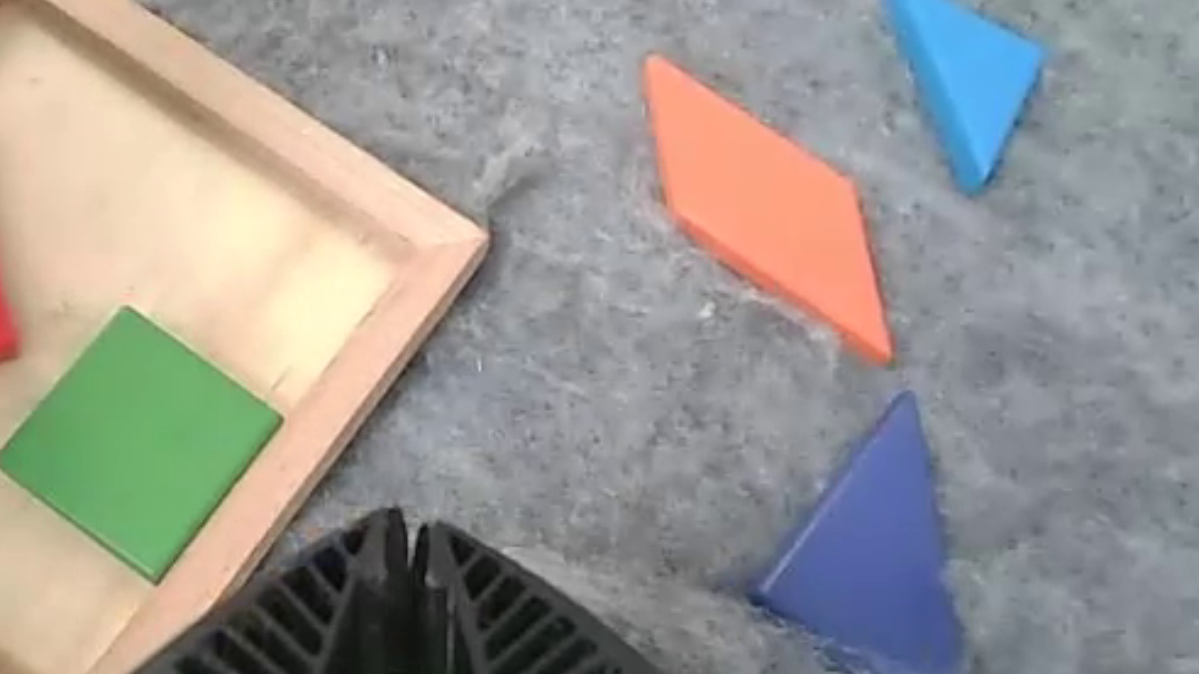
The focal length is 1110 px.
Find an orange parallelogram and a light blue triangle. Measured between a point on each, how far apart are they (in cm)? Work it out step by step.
Orange parallelogram: pixel (765, 208), depth ~ 20.9 cm
Light blue triangle: pixel (968, 76), depth ~ 21.8 cm
Difference across the image ~ 5.0 cm
Depth difference = 21.8 - 20.9 = 0.9 cm
Distance = sqrt(difference across the image**2 + depth difference**2) = sqrt(5.0**2 + 0.9**2) = 5.1 cm
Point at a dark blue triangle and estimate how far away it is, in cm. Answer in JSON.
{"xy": [870, 545], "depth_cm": 19.1}
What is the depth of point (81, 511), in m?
0.185
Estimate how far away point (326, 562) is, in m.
0.117
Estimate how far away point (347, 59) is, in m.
0.224
